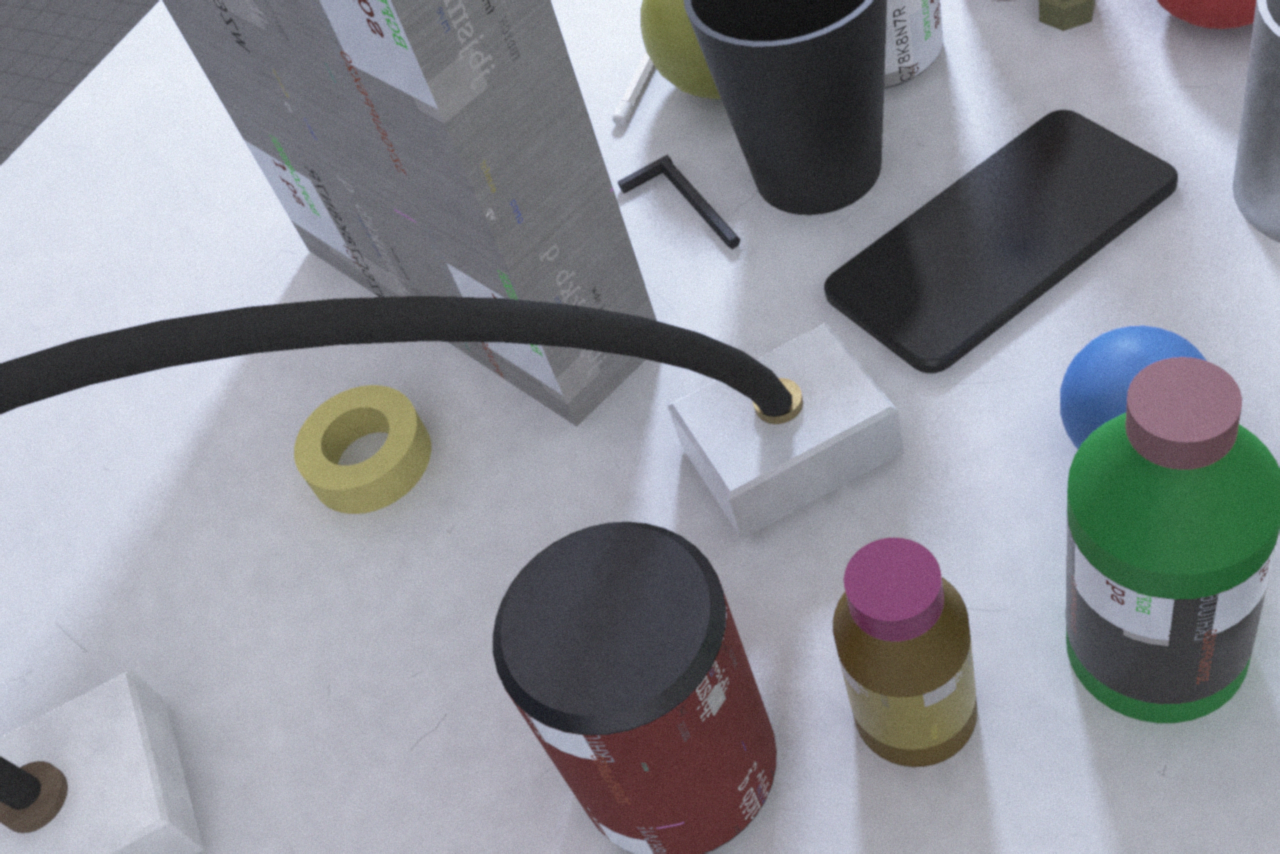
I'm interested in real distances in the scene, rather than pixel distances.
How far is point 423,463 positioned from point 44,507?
192 mm

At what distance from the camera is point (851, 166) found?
2.128ft

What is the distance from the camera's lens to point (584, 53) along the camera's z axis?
788mm

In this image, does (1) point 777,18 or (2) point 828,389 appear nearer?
(2) point 828,389

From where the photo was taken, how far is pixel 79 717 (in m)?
0.554

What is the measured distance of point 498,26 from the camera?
1.600 ft

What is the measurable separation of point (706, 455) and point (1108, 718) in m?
0.177

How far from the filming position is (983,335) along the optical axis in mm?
599

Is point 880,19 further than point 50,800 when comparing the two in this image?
Yes

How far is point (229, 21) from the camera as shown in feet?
1.883

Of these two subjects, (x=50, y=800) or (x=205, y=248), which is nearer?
(x=50, y=800)

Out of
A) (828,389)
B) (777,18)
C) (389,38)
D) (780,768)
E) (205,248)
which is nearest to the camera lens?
(389,38)

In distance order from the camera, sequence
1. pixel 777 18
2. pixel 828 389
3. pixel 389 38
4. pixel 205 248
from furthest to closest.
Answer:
1. pixel 205 248
2. pixel 777 18
3. pixel 828 389
4. pixel 389 38

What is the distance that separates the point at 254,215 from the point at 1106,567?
51.2 cm

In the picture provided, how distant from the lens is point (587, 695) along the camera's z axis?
41.9 centimetres

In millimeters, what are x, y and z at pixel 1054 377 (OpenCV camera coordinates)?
(170, -20, 584)

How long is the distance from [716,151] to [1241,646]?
366mm

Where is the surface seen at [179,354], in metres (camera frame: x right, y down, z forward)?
(-0.129, -0.020, 0.398)

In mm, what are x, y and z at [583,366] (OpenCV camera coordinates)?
(-24, -26, 609)

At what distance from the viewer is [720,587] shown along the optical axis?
0.435 meters

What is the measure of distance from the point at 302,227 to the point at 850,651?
1.287 ft

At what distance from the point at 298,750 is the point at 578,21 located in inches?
17.57

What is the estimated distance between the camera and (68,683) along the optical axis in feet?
1.985
